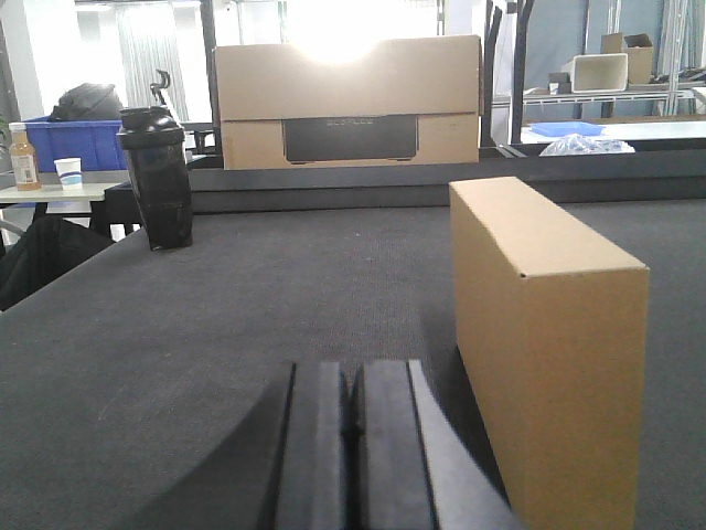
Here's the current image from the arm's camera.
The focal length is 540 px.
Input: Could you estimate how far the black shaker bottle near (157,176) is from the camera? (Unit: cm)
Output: Approx. 76.4cm
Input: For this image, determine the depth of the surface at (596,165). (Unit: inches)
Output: Approx. 38.0in
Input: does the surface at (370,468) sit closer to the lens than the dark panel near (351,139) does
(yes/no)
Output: Yes
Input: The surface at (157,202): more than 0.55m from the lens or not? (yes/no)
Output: Yes
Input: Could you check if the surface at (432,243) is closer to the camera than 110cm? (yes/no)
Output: Yes
